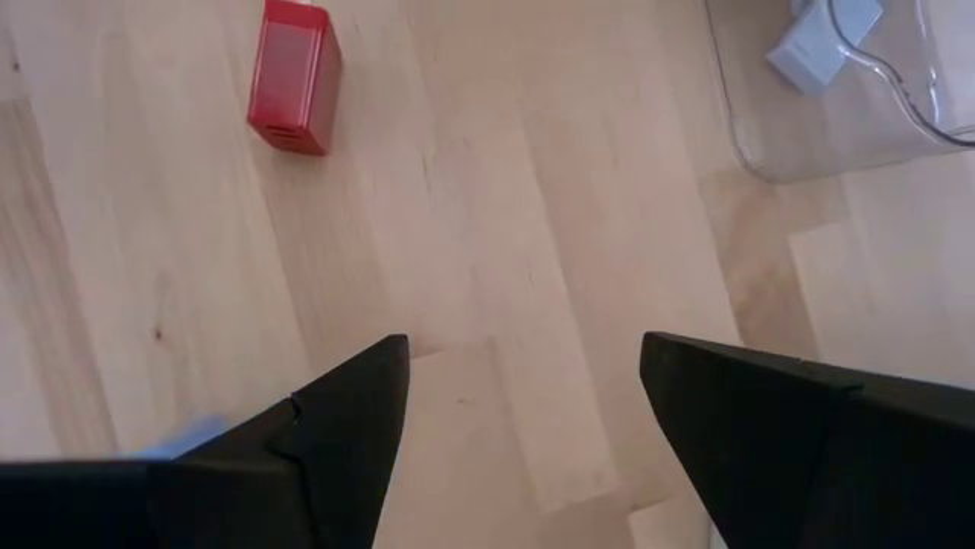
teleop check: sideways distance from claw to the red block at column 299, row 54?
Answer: 9.2cm left
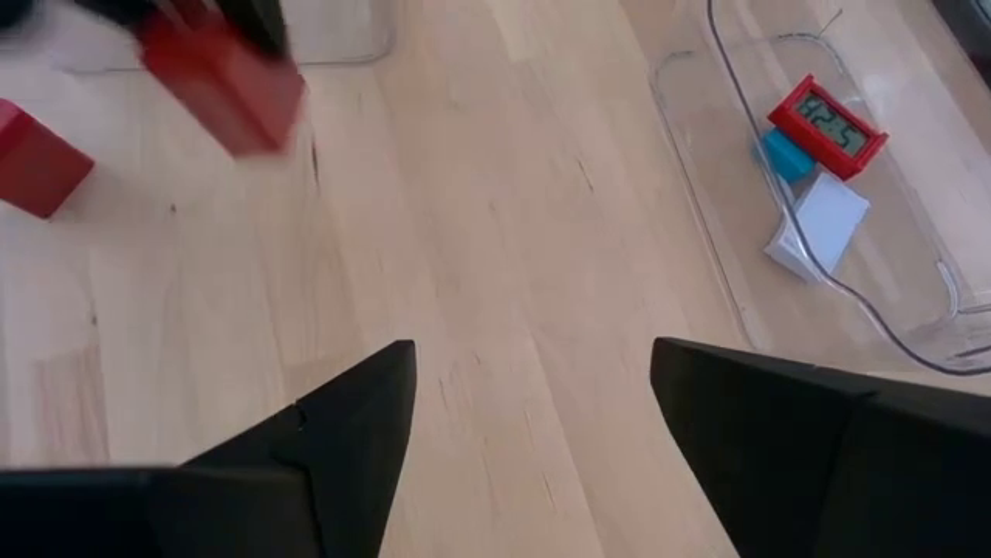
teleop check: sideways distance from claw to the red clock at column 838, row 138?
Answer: 20.2cm right
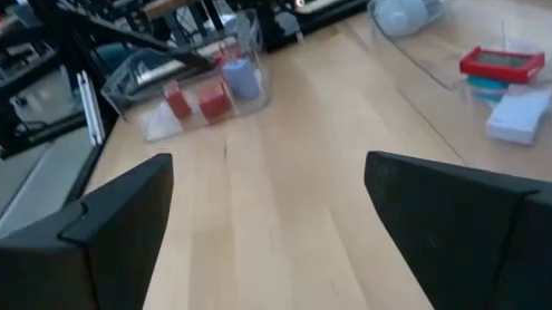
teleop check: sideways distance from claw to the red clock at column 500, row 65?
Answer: 24.7cm right
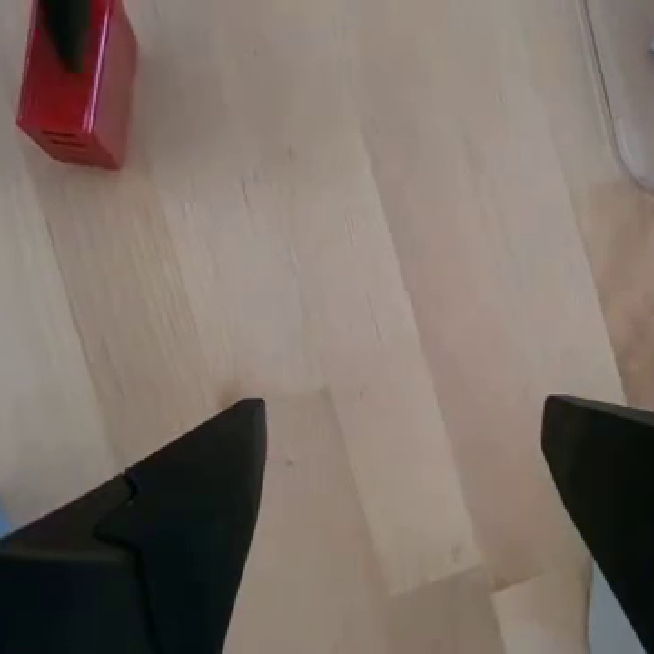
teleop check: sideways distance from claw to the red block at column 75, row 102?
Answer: 11.0cm left
